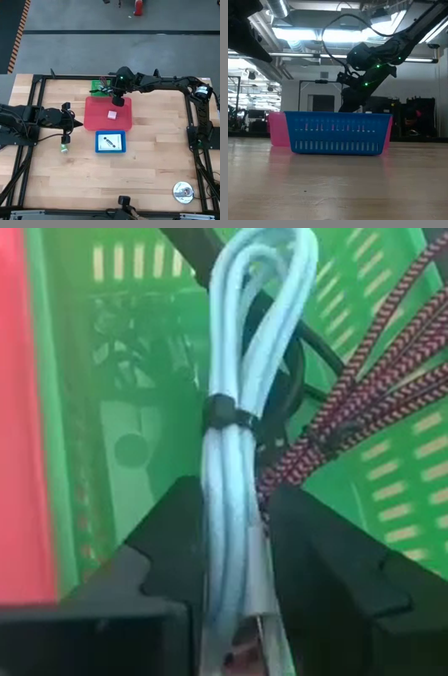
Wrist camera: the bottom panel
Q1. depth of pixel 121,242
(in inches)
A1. 6.9 in.

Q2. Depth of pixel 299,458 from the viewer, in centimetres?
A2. 14.9 cm.

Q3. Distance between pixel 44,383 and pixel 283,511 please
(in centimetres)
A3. 5.8 cm.

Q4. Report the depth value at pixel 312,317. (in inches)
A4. 8.0 in.

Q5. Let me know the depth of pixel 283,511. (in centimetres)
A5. 8.7 cm.

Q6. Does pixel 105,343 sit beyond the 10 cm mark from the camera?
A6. Yes.

